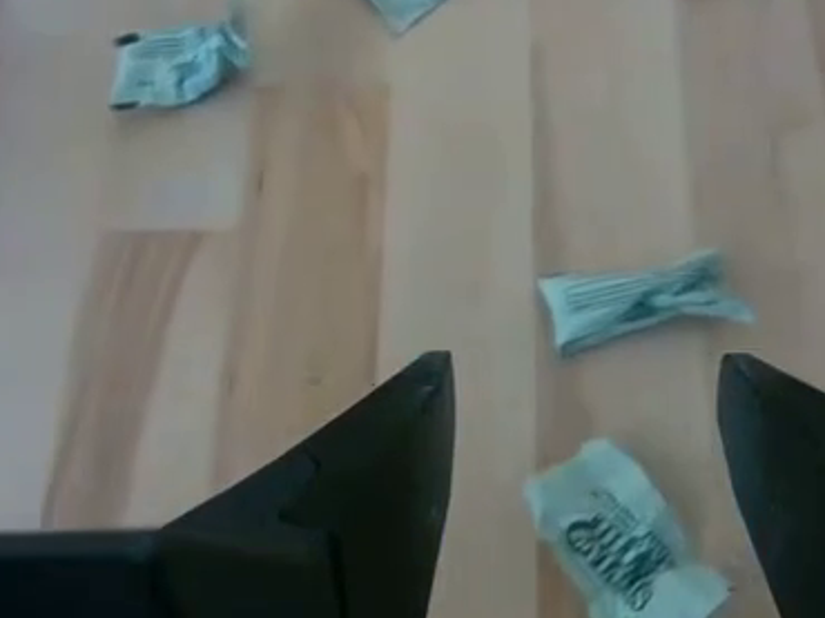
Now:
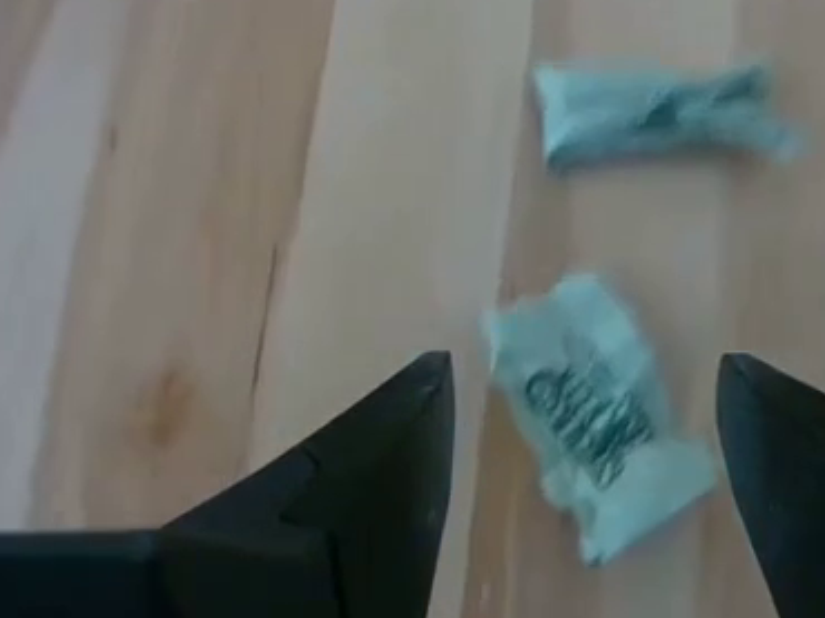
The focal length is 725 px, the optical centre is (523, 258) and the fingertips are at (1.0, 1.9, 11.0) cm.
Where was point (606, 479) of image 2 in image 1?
[639, 603]
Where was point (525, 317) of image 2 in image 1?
[557, 481]
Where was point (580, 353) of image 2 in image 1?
[605, 503]
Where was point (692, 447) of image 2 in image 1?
[707, 568]
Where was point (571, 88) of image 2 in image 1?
[570, 290]
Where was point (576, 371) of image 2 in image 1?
[603, 517]
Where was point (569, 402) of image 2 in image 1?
[601, 543]
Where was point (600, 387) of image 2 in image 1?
[625, 528]
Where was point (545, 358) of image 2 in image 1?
[577, 511]
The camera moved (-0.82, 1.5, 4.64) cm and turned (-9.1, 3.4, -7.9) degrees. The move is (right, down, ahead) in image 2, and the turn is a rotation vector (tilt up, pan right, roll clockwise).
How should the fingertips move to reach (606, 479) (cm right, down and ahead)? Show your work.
In image 1: (639, 603)
Lens distortion: small
Without the rotation = (639, 603) rotated by (9.1, -3.4, 7.9) degrees = (552, 478)
Shift in x = 552 - 606 = -54 px
Pixels from centre = 552 - 523 = 29 px
Depth = (focal length * move right - pixels from centre * move ahead) / shift = (725 * (-0.82) - 29 * 4.64) / (-54) = (-594.5 - 134.56) / (-54) = -729.06 / (-54) = 13.5 cm
Right of the camera = (x - centre x) * depth / focal length = (606 - 523) * 13.5 / 725 = 1.5 cm
Down from the camera = (y - centre y) * depth / focal length = (479 - 258) * 13.5 / 725 = 4.1 cm
Offset = (right, down, depth) - fingertips = (1.5, 4.1, 13.5) - (1.0, 1.9, 11.0) = (0.5, 2.2, 2.5) cm
Is that point where the fingertips would close? no
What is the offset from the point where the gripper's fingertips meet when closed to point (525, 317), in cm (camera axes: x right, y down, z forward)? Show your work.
In image 1: (557, 481)
Lens distortion: small
Without the rotation = (557, 481) rotated by (9.1, -3.4, 7.9) degrees = (491, 360)
Shift in y = 360 - 317 = 43 px
Pixels from centre = 360 - 258 = 102 px
Depth = (focal length * move down - pixels from centre * move ahead) / shift = (725 * 1.5 - 102 * 4.64) / 43 = (1087.5 - 473.28) / 43 = 614.22 / 43 = 14.3 cm
Right of the camera = (x - centre x) * depth / focal length = (525 - 523) * 14.3 / 725 = 0.0 cm
Down from the camera = (y - centre y) * depth / focal length = (317 - 258) * 14.3 / 725 = 1.2 cm
Offset = (right, down, depth) - fingertips = (0.0, 1.2, 14.3) - (1.0, 1.9, 11.0) = (-1.0, -0.7, 3.3) cm
Is that point where the fingertips would close? no
